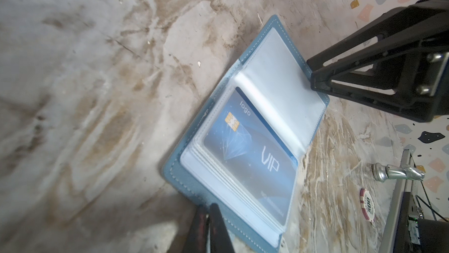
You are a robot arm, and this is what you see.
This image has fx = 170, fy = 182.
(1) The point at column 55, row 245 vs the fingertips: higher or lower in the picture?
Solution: lower
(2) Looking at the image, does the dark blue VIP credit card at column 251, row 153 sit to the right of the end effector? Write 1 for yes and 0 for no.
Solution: 1
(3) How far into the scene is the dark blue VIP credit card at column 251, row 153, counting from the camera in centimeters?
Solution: 11.6 centimetres
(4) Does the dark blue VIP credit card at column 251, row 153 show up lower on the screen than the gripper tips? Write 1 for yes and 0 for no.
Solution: 0
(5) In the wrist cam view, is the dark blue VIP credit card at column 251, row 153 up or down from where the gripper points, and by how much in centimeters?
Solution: 1.6 centimetres up
